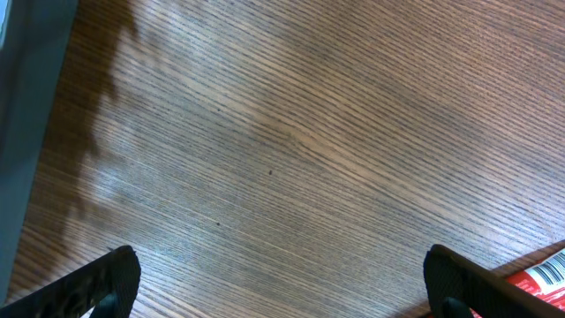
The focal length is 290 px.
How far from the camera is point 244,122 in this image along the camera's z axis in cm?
16.0

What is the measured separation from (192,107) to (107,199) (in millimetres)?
80

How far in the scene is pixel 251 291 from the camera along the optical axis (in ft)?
0.592

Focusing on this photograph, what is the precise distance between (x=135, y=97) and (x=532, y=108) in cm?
21.4

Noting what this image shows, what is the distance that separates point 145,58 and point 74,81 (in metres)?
0.046

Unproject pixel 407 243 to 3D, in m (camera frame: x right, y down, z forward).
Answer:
(0.072, 0.049, 0.166)

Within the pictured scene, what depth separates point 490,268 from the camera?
0.165 m

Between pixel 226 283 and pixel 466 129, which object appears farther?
pixel 226 283

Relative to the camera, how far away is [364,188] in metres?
0.162

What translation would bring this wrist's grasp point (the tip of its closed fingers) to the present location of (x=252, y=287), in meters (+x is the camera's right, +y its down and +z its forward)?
(-0.019, 0.047, 0.085)

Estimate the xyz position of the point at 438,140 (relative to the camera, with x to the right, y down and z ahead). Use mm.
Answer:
(83, -10, 154)

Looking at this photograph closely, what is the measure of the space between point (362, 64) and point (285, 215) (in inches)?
3.68

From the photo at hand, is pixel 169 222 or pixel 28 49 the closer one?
pixel 28 49

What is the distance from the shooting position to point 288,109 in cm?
15.6

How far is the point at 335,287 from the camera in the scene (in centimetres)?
17.5

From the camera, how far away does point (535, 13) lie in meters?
0.139

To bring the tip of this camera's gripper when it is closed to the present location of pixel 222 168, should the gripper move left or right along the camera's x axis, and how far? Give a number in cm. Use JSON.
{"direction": "left", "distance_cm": 3.5}

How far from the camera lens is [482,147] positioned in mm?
153

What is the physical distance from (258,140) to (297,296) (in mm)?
101

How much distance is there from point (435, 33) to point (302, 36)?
67 millimetres

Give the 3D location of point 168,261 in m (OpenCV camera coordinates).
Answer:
(-0.074, 0.064, 0.181)

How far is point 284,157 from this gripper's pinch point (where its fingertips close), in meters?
0.075

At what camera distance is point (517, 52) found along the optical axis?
14.3 cm

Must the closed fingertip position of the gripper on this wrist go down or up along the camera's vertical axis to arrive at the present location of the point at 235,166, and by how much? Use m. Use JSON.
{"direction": "up", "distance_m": 0.030}
